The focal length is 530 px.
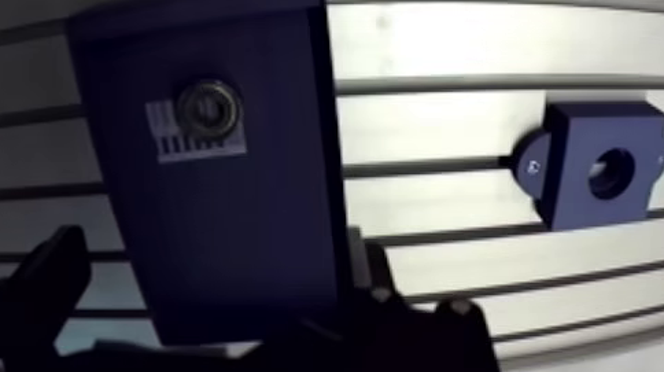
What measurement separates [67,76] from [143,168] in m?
0.068

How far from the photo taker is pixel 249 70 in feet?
0.861

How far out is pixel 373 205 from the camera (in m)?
0.313

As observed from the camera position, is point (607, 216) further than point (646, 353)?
No

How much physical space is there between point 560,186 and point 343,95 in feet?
0.447

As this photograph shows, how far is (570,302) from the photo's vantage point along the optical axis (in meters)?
0.366

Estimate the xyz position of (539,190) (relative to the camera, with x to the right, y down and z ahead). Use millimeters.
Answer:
(127, 3, 304)

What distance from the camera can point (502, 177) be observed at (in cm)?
31.0

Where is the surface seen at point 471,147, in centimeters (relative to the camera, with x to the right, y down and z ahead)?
(8.1, -2.2, 29.8)

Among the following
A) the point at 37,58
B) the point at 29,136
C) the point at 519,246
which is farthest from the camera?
the point at 519,246

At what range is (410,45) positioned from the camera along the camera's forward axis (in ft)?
0.879

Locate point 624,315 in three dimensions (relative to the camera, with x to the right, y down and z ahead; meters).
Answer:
(0.248, 0.109, 0.385)

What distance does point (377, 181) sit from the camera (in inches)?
12.02

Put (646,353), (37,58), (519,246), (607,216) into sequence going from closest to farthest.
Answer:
(37,58) → (607,216) → (519,246) → (646,353)

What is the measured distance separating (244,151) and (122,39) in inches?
3.54

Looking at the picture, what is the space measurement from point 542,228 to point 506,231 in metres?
0.026

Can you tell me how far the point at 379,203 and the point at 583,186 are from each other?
0.125m

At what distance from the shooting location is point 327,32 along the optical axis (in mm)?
234

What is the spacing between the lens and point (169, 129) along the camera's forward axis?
27.3cm

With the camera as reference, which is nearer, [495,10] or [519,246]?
[495,10]

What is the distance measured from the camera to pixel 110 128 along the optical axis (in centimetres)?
27.0

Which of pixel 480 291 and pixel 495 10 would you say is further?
pixel 480 291

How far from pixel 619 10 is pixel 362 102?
0.165 metres
